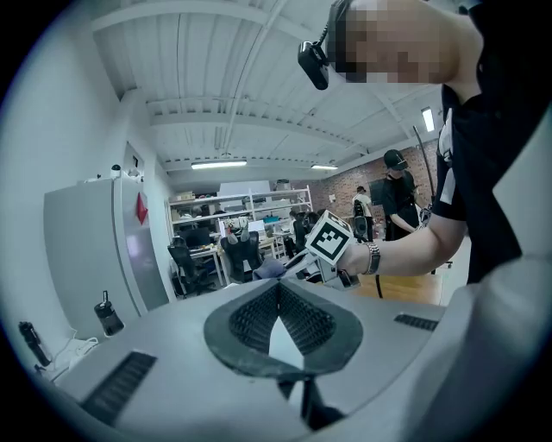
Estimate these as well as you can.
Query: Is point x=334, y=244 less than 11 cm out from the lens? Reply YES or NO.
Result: NO.
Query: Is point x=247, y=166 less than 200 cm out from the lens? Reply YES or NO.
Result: NO.
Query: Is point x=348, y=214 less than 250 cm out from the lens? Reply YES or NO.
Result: NO.
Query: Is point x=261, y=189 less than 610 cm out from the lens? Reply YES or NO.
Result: YES.
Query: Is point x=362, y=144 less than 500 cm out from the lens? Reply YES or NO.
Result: YES.
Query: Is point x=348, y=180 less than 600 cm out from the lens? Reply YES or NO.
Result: YES.
